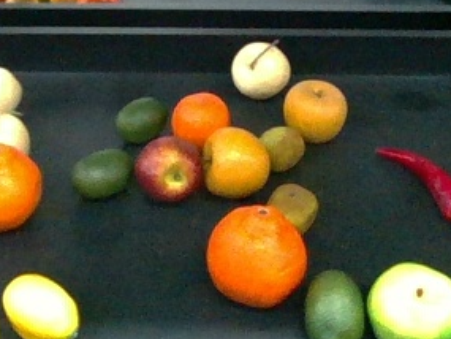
Q: Looking at the picture, would you say the orange seen at (255, 252) is left or right of the lemon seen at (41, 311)?
A: Right
Q: From the orange seen at (255, 252), is the green apple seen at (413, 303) down or up in the frame?
A: Down
Q: Across the image, toward the orange seen at (255, 252), which way does the green apple need to go? Left or right?
A: Left
Q: Is the orange seen at (255, 252) over 6.2 in across? Answer yes or no.
A: No
Q: If the robot picked up the lemon and carried it over to the orange seen at (255, 252), would it move up or down in the image?
A: Up
